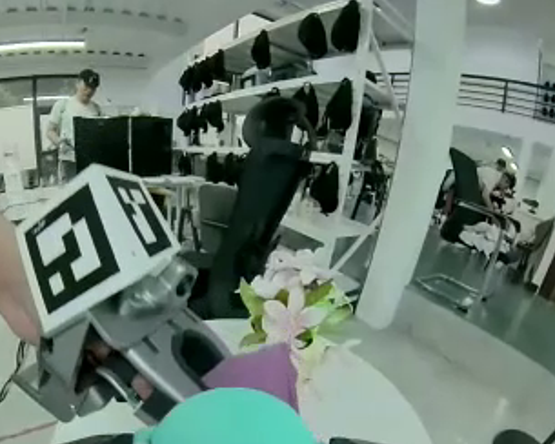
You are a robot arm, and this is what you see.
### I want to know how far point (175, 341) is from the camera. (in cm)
~15.2 centimetres

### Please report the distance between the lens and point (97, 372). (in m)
~0.126 metres

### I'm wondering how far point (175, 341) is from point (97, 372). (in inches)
~2.1 inches

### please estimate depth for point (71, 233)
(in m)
~0.114 metres

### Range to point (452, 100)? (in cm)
~160.3 centimetres

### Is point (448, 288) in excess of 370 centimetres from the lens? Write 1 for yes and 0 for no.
0

